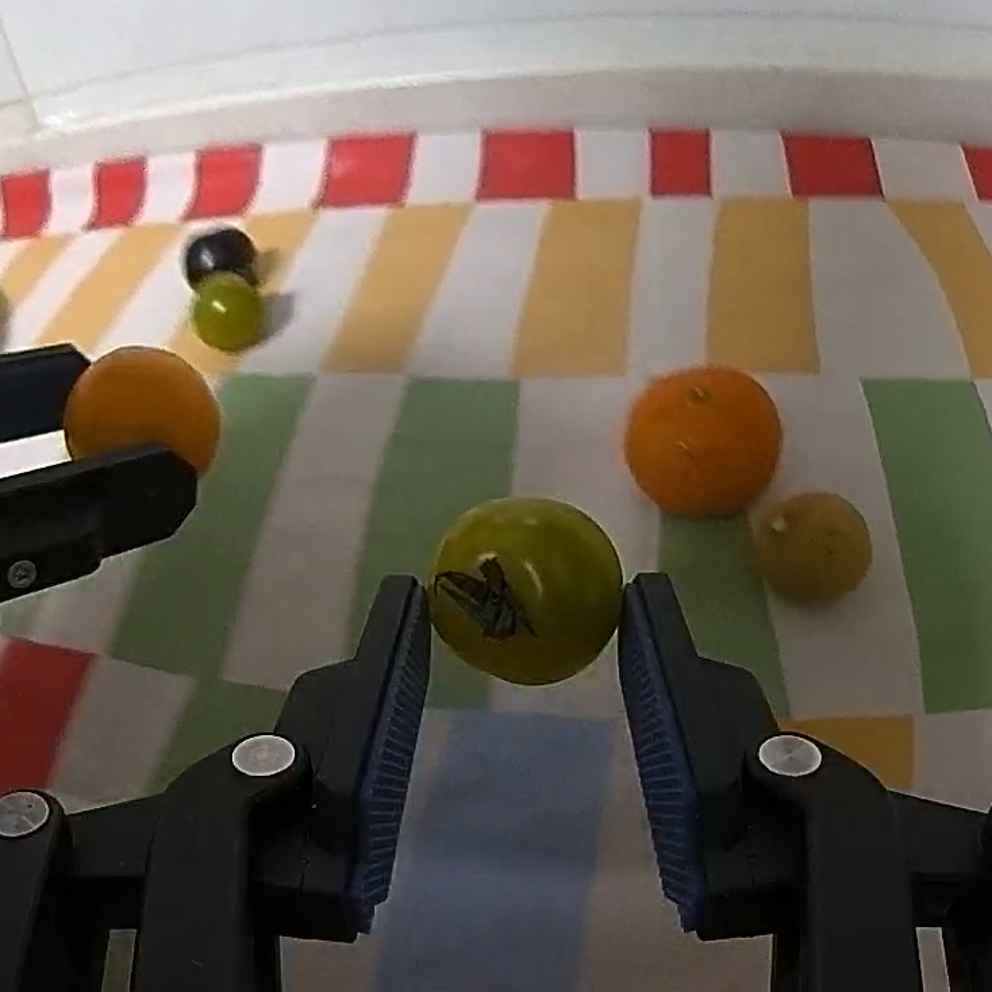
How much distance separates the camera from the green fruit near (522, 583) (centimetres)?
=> 11.2
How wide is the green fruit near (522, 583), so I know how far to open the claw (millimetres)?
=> 27
